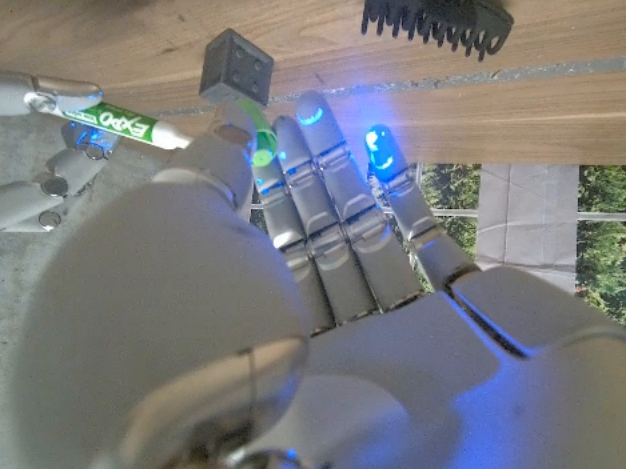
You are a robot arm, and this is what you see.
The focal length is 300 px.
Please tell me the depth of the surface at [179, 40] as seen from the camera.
355 mm.
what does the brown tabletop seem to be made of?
wood, or something with a wood grain look
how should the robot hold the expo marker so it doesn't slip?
grip it gently around the barrel
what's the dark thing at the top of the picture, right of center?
it looks like a black hair claw clip with a row of teeth.
